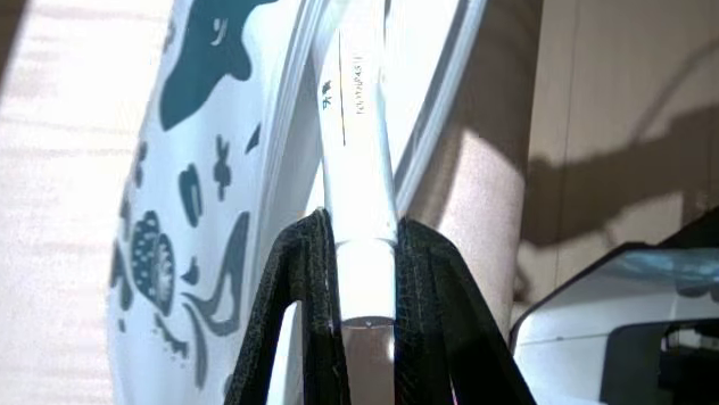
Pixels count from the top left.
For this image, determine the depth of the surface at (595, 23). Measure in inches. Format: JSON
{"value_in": 45.4}
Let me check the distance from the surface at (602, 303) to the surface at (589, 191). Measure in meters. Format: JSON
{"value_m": 0.320}
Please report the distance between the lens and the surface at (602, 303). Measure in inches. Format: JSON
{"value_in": 31.1}
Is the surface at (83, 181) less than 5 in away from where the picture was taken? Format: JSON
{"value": false}
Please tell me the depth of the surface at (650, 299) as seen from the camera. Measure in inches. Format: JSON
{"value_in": 31.1}
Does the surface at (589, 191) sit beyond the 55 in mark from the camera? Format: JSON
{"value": false}
